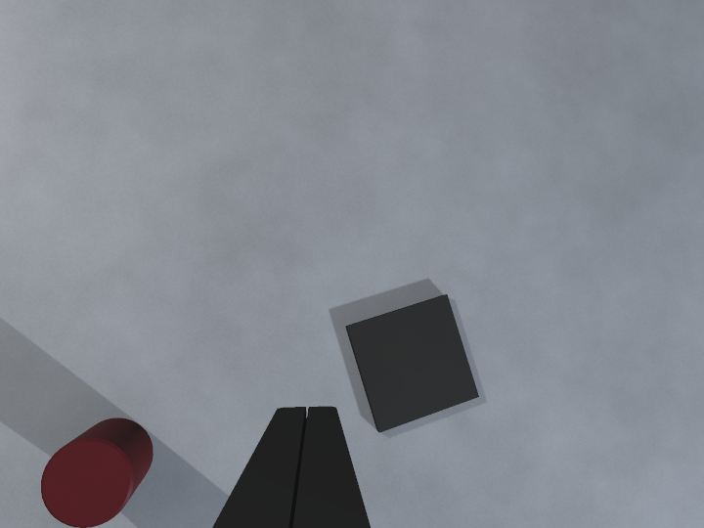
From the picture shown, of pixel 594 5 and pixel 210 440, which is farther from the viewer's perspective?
pixel 594 5

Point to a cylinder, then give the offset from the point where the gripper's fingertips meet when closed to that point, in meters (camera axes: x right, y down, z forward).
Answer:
[97, 472], offset (-0.079, 0.041, 0.083)

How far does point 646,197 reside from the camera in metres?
0.291

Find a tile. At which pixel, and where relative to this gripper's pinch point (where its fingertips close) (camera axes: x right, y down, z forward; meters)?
(412,362), offset (0.036, 0.014, 0.144)

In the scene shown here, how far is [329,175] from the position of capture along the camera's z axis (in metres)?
0.263

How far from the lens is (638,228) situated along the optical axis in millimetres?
289

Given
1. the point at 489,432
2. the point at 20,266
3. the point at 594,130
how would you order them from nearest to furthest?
1. the point at 20,266
2. the point at 489,432
3. the point at 594,130

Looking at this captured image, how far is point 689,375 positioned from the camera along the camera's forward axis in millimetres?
286

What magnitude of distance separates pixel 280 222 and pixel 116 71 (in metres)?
0.097

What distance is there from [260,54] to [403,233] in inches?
4.15

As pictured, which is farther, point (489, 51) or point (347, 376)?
point (489, 51)

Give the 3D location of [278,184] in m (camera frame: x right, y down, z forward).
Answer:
(-0.033, -0.036, 0.259)

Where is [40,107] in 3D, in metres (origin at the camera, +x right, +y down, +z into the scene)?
(-0.133, -0.067, 0.244)

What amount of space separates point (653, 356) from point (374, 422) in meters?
0.145

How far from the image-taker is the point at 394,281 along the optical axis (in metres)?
0.264

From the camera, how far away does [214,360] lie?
0.247 meters

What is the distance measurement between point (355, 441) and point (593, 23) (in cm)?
24.1

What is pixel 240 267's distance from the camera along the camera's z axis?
25.2 centimetres

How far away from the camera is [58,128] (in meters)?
0.245
